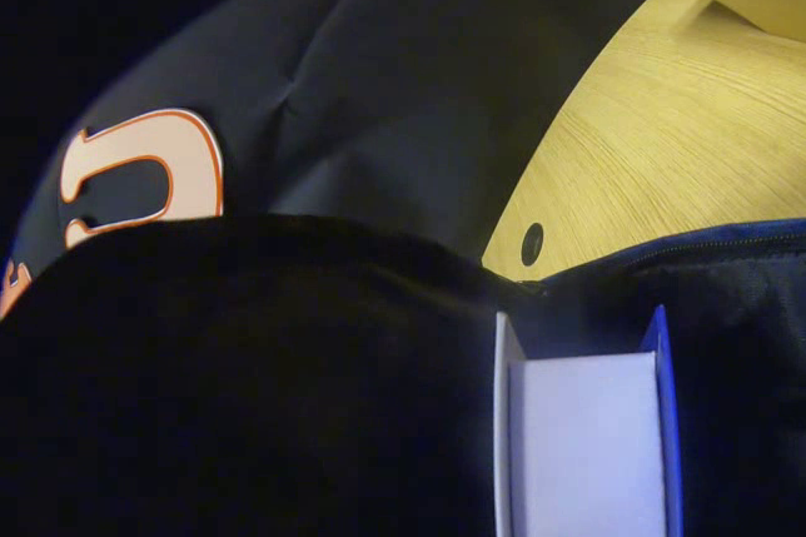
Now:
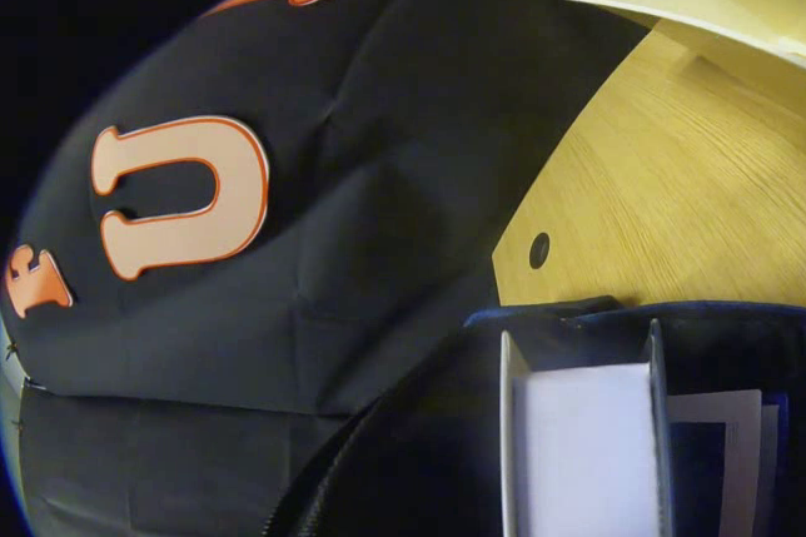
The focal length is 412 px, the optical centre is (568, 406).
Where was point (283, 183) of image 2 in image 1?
[238, 177]
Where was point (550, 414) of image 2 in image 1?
moved
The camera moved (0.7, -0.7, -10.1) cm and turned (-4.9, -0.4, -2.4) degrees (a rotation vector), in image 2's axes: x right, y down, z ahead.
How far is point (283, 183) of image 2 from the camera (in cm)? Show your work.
Same point in image 1: (238, 177)
Lens distortion: too large to triangulate
Depth ≈ 37.1 cm
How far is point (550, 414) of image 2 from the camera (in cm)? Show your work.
Same point in image 1: it moved, so can't triangulate
Depth ≈ 10.1 cm
